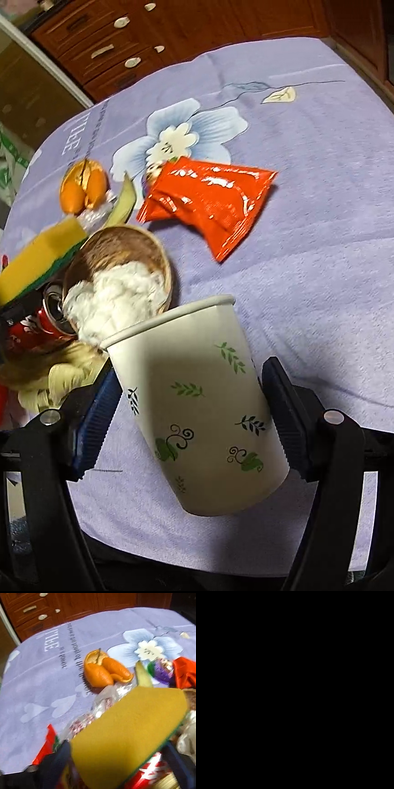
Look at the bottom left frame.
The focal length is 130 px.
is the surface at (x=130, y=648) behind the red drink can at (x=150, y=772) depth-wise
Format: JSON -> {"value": true}
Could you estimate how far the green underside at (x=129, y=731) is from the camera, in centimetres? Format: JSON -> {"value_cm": 9.5}
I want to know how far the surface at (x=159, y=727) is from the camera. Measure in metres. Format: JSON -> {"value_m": 0.093}
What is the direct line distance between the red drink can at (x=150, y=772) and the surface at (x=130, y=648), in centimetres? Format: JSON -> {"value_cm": 23.4}
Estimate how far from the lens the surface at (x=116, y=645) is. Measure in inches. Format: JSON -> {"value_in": 10.7}
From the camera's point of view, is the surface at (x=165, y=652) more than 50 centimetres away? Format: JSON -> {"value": false}
